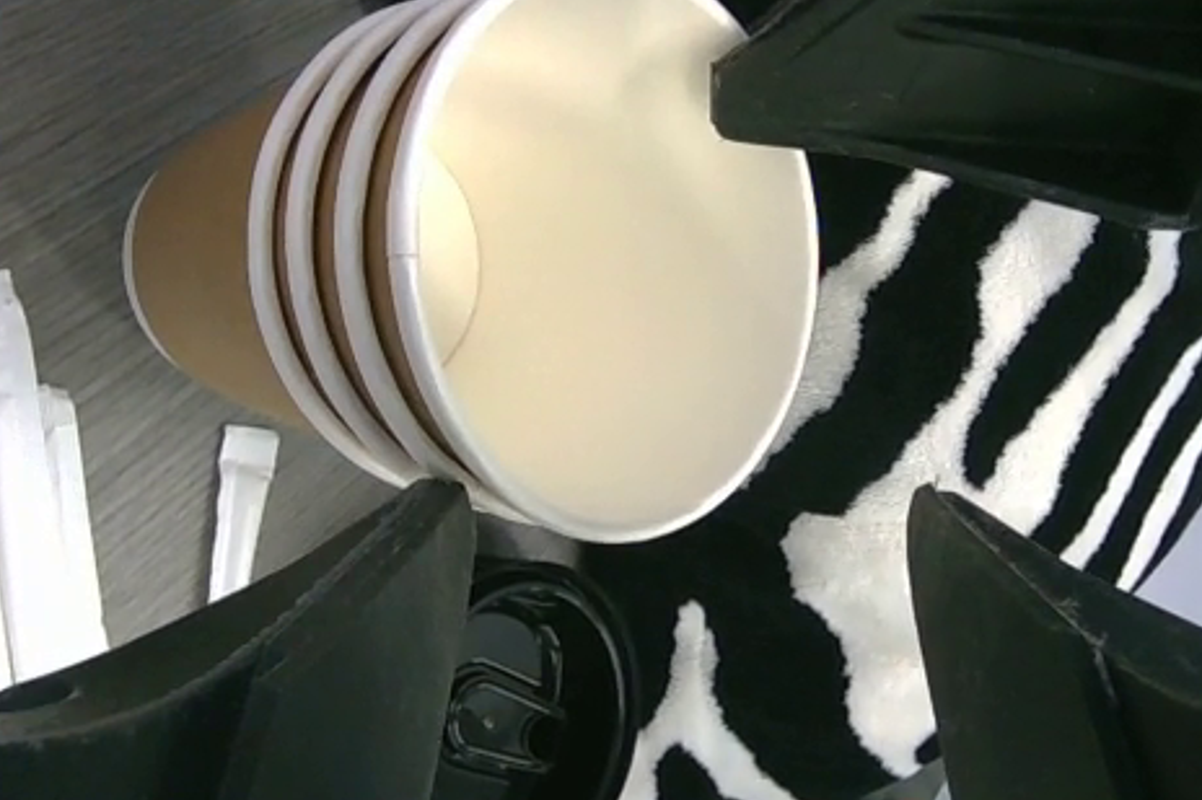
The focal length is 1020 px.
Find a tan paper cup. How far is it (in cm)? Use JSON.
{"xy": [617, 379], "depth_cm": 19.1}
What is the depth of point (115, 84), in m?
0.235
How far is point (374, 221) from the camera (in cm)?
13.0
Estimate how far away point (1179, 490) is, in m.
0.365
